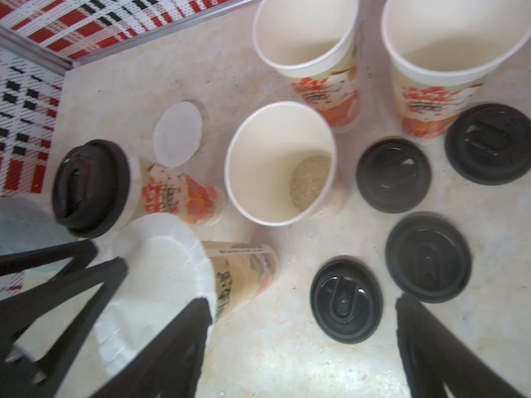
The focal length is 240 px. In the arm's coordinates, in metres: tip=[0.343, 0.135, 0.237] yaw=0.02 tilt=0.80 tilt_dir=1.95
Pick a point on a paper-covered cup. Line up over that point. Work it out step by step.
Paper-covered cup: pixel (244, 270)
Going straight down, the gripper lands at: (360, 273)
Error right in the picture: about -0.105 m
Error up in the picture: about 0.005 m
Picture right, in the arm's axes = (cos(yaw), sin(yaw)) = (cos(0.02), sin(0.02)) = (1.000, 0.020)
Picture up, in the arm's axes = (-sin(yaw), cos(yaw)) = (-0.020, 1.000)
Move = error right * picture right + error up * picture up = -0.105 * (1.000, 0.020) + 0.005 * (-0.020, 1.000) = (-0.105, 0.003) m
Goal = tip + move = (0.343, 0.135) + (-0.105, 0.003) = (0.238, 0.138) m
Distance to move = sqrt((-0.105)^2 + 0.003^2) = 0.105 m
Lined up before the move (within 0.02 m)? 0.105 >= 0.02, so no
